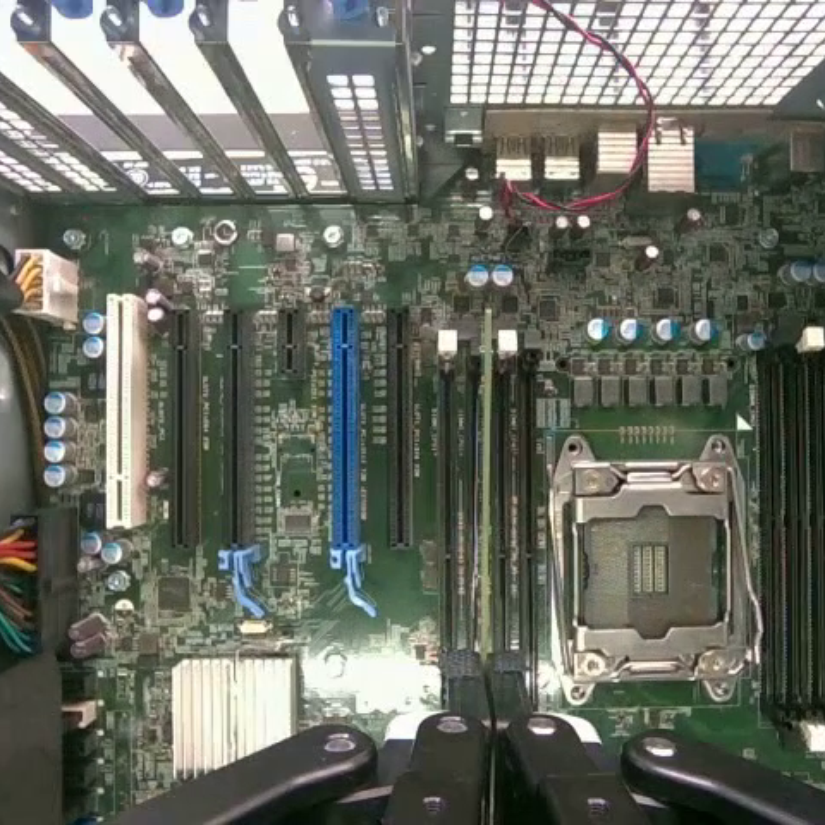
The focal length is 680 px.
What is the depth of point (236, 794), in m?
0.079
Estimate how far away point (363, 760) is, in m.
0.088
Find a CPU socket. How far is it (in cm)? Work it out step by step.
Pixel: (650, 583)
Opposite edges: (653, 462), (656, 678)
Size in pixels = sqrt((656 - 653)^2 + (678 - 462)^2) = 216 px
True size: about 8.3 cm
Distance from the camera = focal length * true size / size in pixels = 680 * 8.3 / 216 = 26.1 cm
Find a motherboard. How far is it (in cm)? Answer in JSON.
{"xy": [409, 437], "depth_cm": 26.1}
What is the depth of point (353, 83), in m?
0.174
